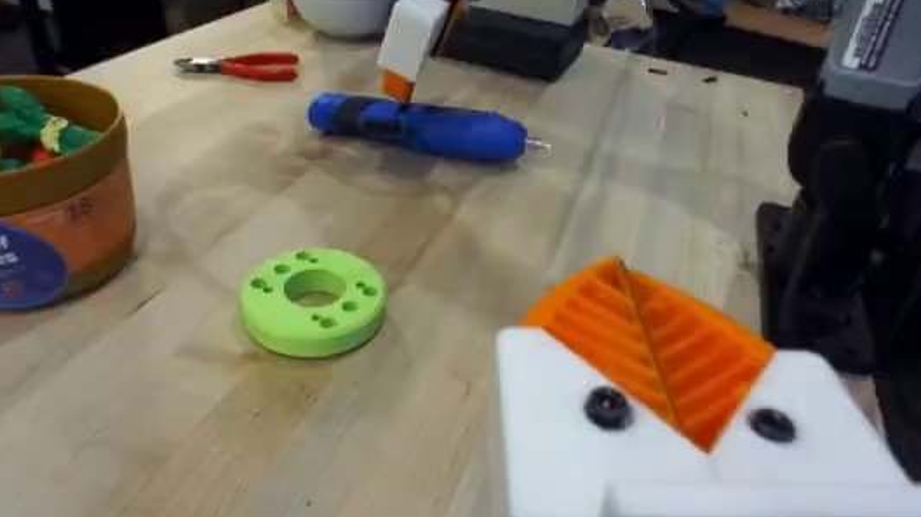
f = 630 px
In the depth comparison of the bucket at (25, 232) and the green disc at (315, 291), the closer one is the bucket.
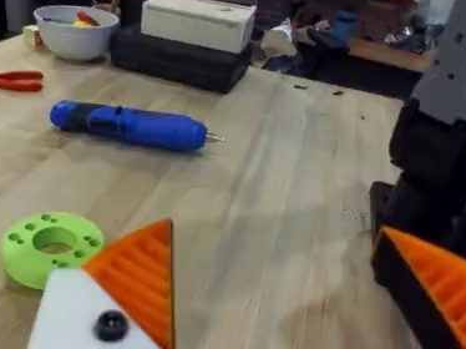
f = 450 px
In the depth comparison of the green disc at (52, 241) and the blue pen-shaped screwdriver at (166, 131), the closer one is the green disc.
